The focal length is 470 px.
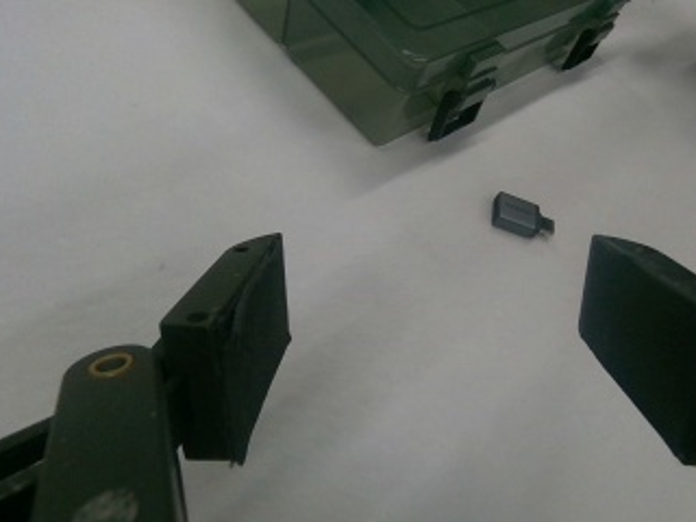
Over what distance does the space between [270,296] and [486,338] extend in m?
0.10

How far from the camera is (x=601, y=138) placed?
240 mm

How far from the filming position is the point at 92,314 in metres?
0.14

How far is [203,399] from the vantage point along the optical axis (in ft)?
0.23

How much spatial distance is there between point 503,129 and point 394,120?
0.235ft

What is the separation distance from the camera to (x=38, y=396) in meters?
0.12

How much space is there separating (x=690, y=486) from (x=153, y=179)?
0.21 m

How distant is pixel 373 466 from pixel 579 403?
0.08 m

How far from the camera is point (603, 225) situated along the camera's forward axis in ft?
0.68

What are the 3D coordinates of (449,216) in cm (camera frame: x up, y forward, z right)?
(1.8, 18.7, 4.1)

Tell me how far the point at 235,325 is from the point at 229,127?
0.12 m

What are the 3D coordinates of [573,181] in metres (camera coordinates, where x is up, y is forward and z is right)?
(0.038, 0.217, 0.108)

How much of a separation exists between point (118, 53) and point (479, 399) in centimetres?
18.2

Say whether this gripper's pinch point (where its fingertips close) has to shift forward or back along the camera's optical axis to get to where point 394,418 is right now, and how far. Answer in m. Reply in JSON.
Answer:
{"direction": "forward", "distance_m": 0.032}

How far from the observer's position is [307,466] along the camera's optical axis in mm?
130

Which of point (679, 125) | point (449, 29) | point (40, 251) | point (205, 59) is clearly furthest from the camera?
point (679, 125)

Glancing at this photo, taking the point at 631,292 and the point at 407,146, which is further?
the point at 407,146

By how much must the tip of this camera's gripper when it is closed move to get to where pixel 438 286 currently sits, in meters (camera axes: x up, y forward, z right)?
(-0.007, 0.059, 0.014)

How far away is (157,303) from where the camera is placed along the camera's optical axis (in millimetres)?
142

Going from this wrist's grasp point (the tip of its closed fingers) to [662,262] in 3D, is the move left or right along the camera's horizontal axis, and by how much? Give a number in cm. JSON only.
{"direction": "right", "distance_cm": 3.9}

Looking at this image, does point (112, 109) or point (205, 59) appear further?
point (205, 59)

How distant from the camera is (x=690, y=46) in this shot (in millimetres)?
325

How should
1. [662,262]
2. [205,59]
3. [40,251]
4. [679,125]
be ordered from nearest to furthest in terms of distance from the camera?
[662,262] → [40,251] → [205,59] → [679,125]

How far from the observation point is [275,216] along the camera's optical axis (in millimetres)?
167

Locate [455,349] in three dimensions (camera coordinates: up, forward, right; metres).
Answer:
(-0.030, 0.159, 0.037)

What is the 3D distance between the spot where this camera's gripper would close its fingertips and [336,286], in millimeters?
55
